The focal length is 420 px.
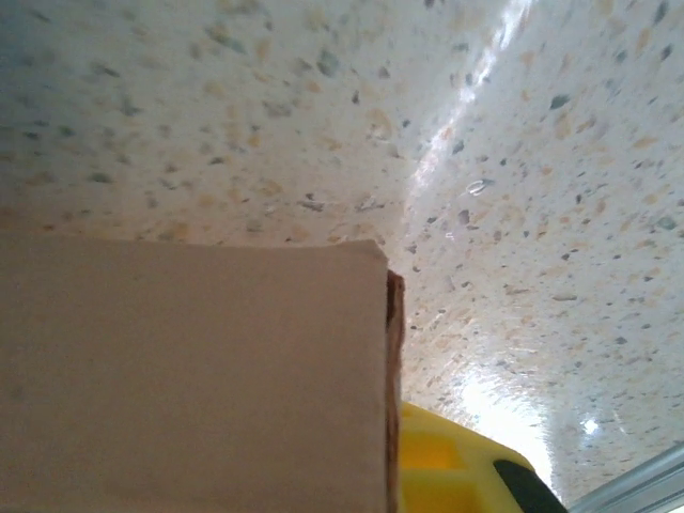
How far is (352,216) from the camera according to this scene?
0.272 feet

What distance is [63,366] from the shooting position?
0.060 m

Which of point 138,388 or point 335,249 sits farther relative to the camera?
point 335,249

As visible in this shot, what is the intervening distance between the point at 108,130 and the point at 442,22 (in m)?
0.055

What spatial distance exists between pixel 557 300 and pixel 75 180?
10.8 centimetres

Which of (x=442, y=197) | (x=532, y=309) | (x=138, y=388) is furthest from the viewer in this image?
(x=532, y=309)

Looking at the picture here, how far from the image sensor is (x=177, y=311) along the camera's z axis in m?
0.069

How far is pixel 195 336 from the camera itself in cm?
6.6

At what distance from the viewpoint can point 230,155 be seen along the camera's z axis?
0.072 m

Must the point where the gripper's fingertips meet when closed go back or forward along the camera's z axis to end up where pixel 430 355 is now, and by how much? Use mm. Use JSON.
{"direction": "forward", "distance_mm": 22}

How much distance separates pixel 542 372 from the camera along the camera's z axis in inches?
4.90

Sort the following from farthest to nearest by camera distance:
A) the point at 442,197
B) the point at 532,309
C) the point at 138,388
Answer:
the point at 532,309, the point at 442,197, the point at 138,388

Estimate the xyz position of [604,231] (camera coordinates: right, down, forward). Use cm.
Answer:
(5.7, -0.6, 9.0)

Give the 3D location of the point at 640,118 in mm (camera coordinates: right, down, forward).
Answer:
(53, -25, 73)

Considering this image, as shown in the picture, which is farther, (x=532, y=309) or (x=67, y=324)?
(x=532, y=309)

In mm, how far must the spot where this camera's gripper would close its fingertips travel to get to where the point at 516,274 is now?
50

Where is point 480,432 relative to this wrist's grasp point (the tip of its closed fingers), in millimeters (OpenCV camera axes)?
(47, 26, 54)

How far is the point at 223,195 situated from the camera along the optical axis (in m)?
0.077

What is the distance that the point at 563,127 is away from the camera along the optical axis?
2.89 inches

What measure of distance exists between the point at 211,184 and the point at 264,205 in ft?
0.034

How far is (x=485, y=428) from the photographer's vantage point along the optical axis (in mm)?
145

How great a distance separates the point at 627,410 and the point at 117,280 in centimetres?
16.4

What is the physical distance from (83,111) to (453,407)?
12.5cm

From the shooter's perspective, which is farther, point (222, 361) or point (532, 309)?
point (532, 309)

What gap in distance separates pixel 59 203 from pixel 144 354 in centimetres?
3.6

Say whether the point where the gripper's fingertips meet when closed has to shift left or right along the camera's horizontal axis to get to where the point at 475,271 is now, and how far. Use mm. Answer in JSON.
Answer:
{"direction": "right", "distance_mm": 29}

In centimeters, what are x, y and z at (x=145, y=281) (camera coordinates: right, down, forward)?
(-3.5, 0.4, 7.3)
